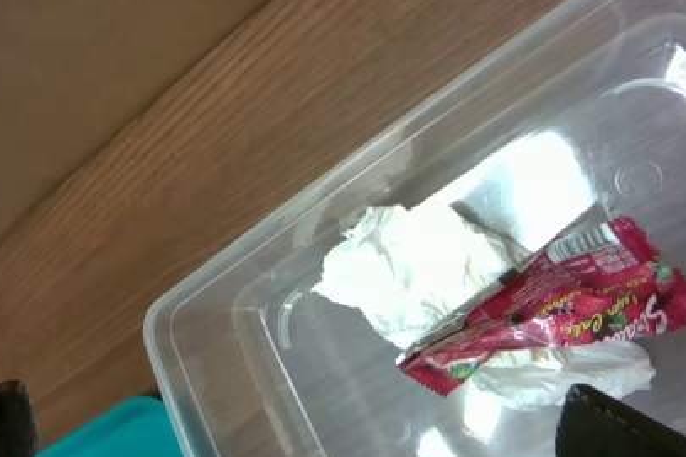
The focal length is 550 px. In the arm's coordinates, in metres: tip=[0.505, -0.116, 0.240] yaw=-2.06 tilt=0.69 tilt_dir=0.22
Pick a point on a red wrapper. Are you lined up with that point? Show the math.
Red wrapper: pixel (595, 292)
Spot straight below the gripper: (480, 312)
Offset right in the image ≈ 0.049 m
Offset up in the image ≈ 0.010 m
Image right, in the arm's axes = (cos(yaw), sin(yaw)) = (cos(-2.06), sin(-2.06)) = (-0.470, -0.883)
Image up, in the arm's axes = (-sin(yaw), cos(yaw)) = (0.883, -0.470)
Move = offset right × image right + offset up × image up = 0.049 × (-0.470, -0.883) + 0.010 × (0.883, -0.470) = (-0.014, -0.048) m
Goal = tip + move = (0.505, -0.116) + (-0.014, -0.048) = (0.491, -0.164) m
Length of the move = √((-0.014)² + (-0.048)²) = 0.050 m
Lined up (within 0.02 m)? 0.050 ≥ 0.02, so no
